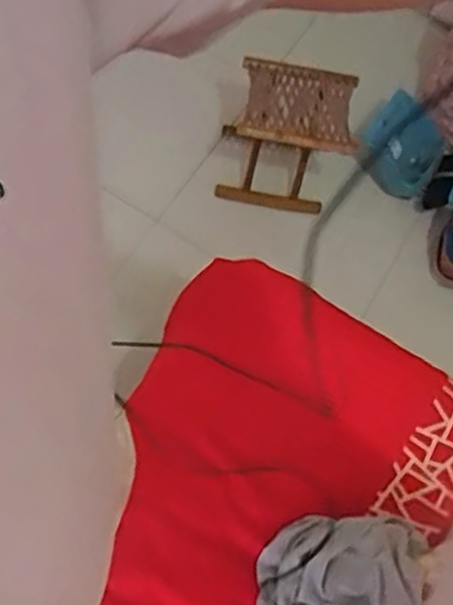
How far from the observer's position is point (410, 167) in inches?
75.72

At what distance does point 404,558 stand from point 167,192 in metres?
1.112

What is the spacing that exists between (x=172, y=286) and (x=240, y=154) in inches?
17.26

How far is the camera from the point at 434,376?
4.145 feet

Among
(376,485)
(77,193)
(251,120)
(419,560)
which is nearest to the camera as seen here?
(77,193)

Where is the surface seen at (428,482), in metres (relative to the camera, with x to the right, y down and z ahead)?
(0.344, 0.307, 1.199)

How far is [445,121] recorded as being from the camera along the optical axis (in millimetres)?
1978

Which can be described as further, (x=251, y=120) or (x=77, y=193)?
(x=251, y=120)

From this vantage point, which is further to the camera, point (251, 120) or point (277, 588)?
point (251, 120)

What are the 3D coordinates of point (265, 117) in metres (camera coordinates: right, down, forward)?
(0.092, -0.442, 1.610)

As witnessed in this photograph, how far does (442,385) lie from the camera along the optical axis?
4.109 ft

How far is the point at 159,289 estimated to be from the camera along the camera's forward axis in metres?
1.741

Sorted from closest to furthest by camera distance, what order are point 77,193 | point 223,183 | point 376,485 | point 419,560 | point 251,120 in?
point 77,193, point 419,560, point 376,485, point 251,120, point 223,183

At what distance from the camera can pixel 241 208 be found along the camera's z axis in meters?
1.869

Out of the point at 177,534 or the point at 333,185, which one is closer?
the point at 177,534

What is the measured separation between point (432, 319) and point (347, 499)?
0.999 meters

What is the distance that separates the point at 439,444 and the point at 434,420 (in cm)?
4.2

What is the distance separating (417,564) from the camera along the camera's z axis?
1.029 m

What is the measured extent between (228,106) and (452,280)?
0.787 m

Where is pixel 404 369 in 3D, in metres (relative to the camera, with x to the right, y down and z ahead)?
(0.320, 0.119, 1.251)

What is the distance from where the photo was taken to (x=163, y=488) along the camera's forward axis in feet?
3.440

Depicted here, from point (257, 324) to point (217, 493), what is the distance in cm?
30.4

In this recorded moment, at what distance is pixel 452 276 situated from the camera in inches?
75.36
